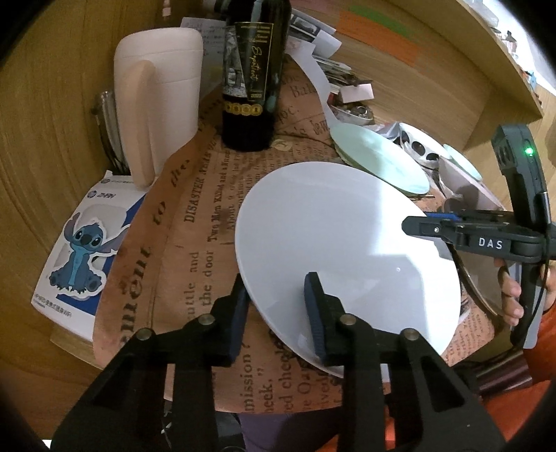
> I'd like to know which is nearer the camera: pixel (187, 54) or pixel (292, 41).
Pixel (187, 54)
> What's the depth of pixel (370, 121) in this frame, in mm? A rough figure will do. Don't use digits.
Three hundred fifty-eight millimetres
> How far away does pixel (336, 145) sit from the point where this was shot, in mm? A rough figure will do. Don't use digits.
Two hundred sixty-seven millimetres
